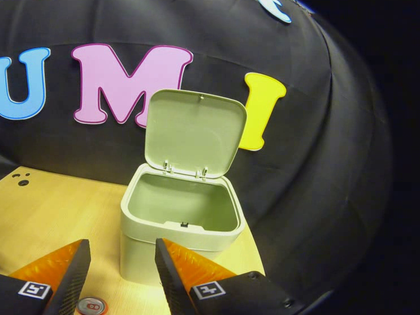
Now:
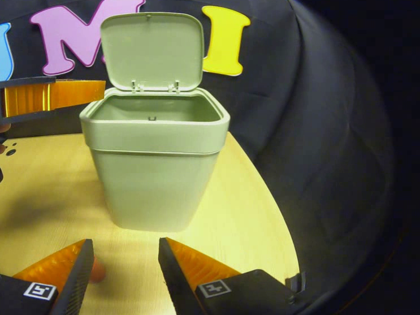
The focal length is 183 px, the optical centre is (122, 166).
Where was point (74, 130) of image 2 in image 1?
[89, 176]
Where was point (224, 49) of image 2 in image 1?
[252, 123]
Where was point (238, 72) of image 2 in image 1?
[259, 147]
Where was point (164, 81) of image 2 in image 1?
[194, 166]
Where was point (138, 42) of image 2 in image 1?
[182, 125]
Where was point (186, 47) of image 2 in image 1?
[225, 137]
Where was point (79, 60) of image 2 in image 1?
[113, 114]
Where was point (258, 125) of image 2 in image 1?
[263, 195]
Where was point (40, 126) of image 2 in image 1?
[58, 166]
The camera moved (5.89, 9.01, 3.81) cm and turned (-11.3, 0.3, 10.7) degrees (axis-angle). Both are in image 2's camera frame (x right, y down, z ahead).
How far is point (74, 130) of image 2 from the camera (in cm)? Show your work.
In image 1: (89, 176)
Lens distortion: too large to triangulate
Estimated depth: about 75.7 cm
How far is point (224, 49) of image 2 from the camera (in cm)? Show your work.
In image 1: (252, 123)
Lens distortion: too large to triangulate
Estimated depth: about 37.8 cm
